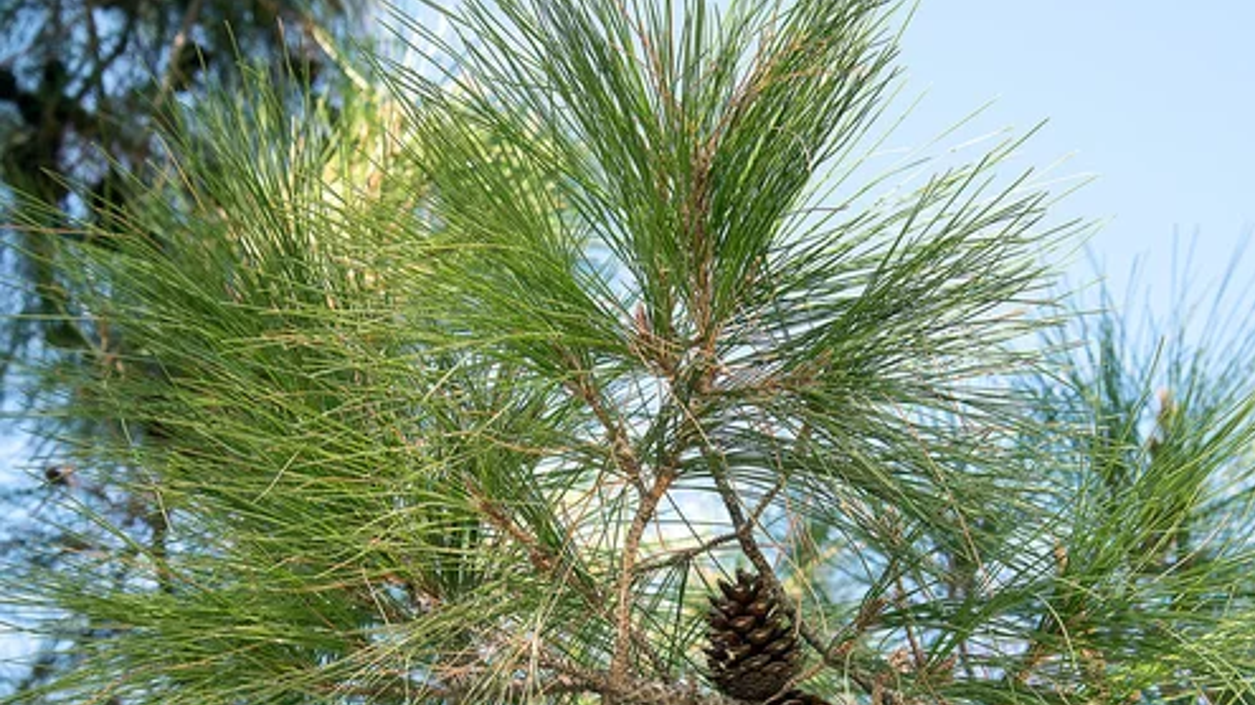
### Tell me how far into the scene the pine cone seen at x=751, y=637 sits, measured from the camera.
166 centimetres

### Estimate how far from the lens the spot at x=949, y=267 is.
163 centimetres

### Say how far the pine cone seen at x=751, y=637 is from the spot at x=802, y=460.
10 centimetres

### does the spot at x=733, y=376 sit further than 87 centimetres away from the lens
yes

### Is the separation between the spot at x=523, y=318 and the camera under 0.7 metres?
no

